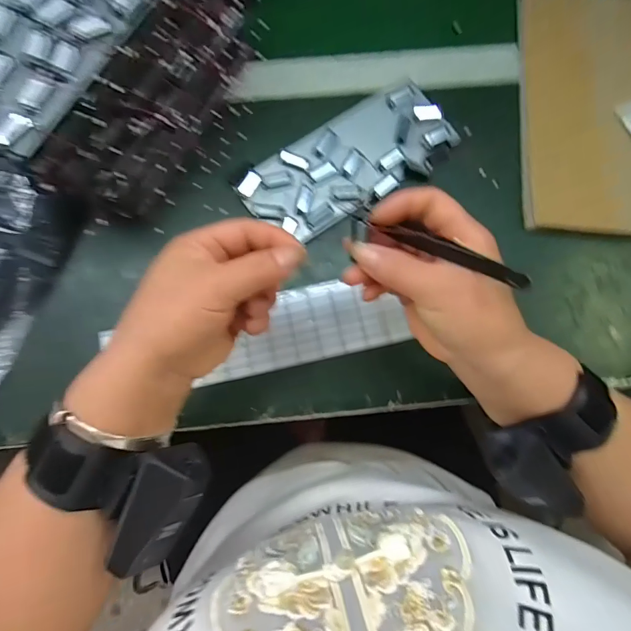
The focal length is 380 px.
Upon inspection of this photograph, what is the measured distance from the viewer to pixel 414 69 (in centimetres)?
37.7

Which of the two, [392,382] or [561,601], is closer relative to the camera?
[561,601]

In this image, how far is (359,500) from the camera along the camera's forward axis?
293 millimetres

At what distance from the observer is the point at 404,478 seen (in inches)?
12.71

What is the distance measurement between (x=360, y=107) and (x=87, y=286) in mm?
296

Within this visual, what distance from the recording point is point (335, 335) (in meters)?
0.32

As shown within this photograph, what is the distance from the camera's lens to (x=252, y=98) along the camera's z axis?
36.5 cm

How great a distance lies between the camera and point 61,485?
18.8 cm

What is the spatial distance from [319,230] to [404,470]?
22.7cm

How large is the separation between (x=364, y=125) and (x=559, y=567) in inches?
13.63

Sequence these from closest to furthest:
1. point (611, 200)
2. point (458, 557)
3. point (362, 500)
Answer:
1. point (458, 557)
2. point (362, 500)
3. point (611, 200)

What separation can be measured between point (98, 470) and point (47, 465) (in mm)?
24

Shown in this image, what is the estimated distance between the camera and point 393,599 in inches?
7.25

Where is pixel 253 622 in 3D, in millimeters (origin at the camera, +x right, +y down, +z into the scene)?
(-30, 146, 182)

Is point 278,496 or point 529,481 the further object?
point 278,496

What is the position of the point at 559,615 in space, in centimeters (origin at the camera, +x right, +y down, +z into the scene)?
(10.8, 13.3, 16.9)

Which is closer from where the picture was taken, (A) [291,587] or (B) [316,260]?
(A) [291,587]

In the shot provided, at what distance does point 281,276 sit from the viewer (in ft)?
0.72

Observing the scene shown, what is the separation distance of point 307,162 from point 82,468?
284 mm

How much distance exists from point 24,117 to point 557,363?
356 millimetres

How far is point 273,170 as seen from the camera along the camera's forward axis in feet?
1.11

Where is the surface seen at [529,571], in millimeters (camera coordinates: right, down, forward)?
(104, 124, 185)

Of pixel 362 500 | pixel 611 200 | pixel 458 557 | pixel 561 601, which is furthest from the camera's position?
pixel 611 200
